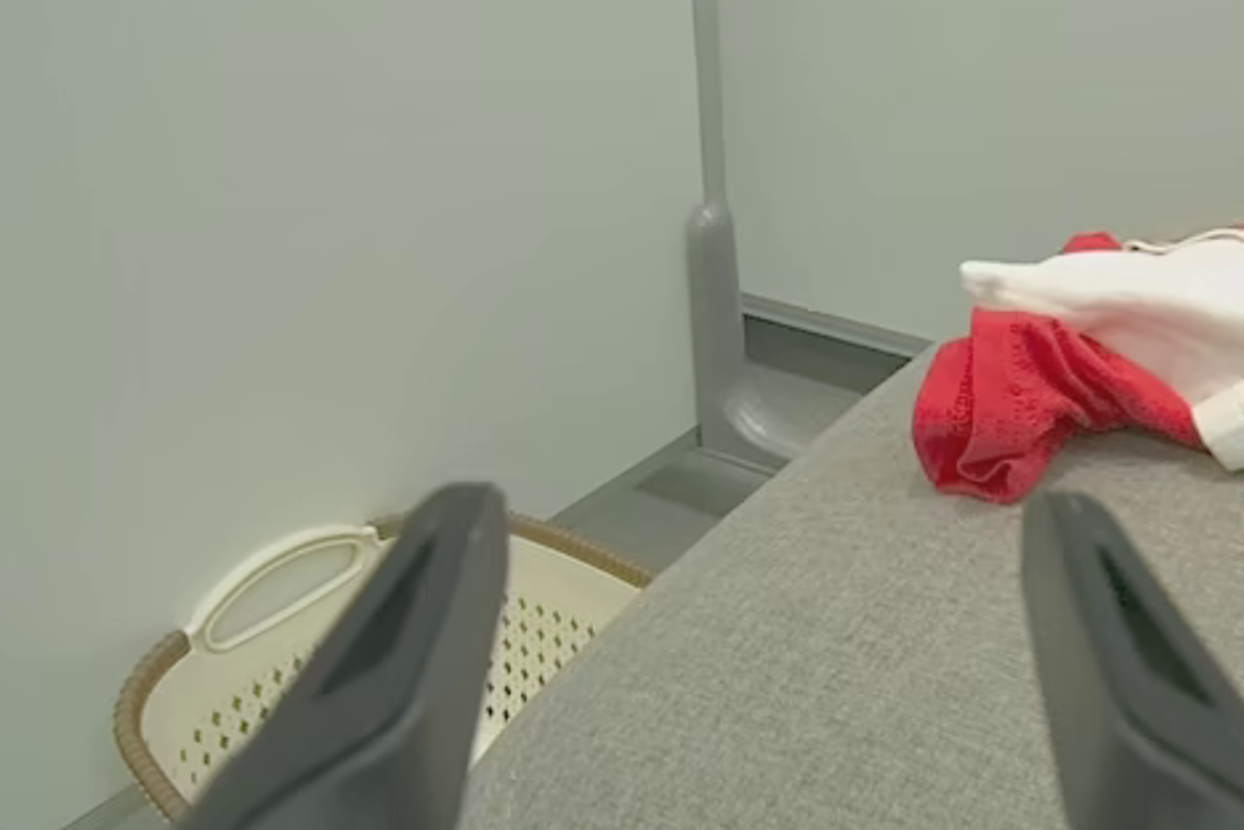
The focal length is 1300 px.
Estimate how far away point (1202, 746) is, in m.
0.078
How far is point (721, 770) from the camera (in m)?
0.299
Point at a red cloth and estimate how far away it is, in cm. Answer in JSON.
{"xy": [1024, 387], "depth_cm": 35.3}
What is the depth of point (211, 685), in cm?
66.5
